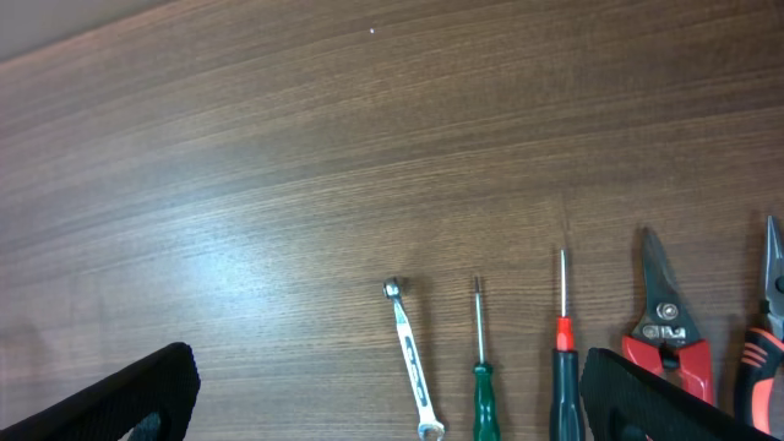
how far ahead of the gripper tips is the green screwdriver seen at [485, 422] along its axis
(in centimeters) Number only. 12.6
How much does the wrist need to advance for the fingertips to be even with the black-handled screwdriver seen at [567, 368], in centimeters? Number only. 13.6
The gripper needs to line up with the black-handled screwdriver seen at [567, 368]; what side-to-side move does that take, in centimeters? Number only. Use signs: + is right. 12.4
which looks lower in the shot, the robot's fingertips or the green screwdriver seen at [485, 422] the green screwdriver seen at [485, 422]
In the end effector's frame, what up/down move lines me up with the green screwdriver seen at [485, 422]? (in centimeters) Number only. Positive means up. -17.9
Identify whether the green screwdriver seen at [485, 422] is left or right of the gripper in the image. right
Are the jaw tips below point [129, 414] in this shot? no
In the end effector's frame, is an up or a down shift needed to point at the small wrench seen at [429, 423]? down
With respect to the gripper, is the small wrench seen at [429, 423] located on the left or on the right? right
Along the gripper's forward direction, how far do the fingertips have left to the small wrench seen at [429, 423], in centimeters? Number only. 13.7
